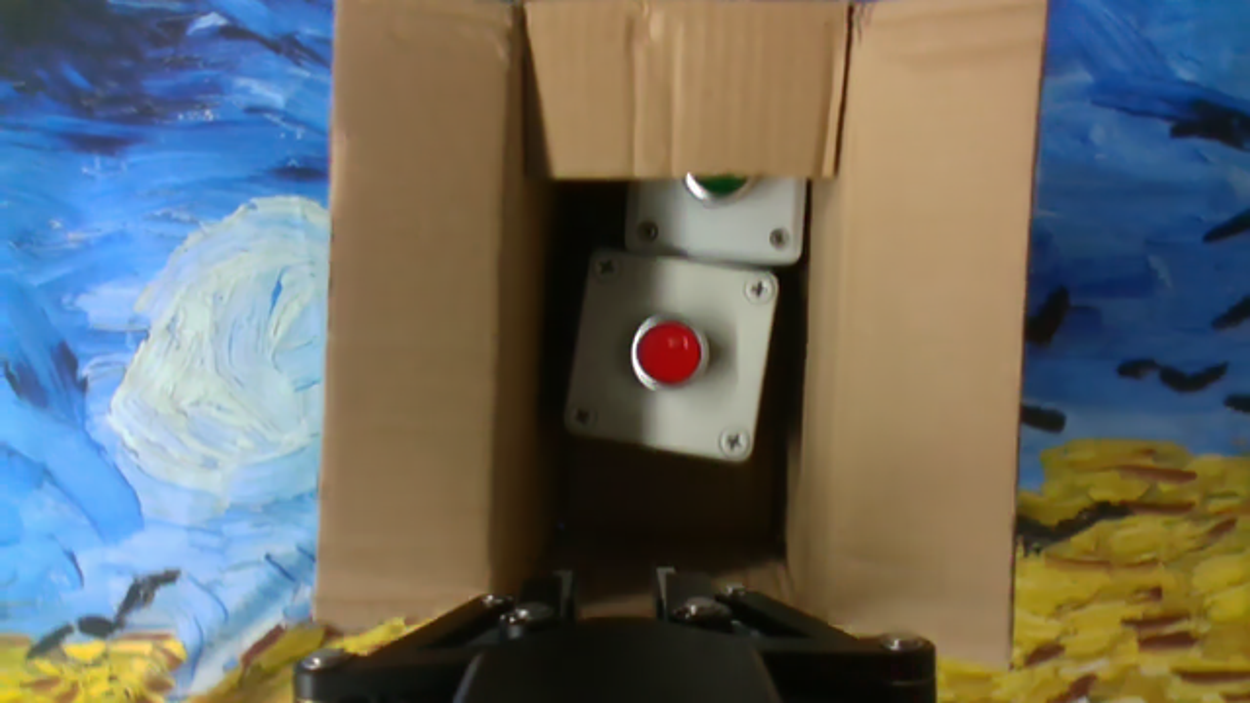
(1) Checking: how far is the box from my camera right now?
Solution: About 28.0 cm from the camera.
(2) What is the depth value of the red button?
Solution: 32.2 cm.
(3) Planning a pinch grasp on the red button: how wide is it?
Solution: About 2.5 cm.
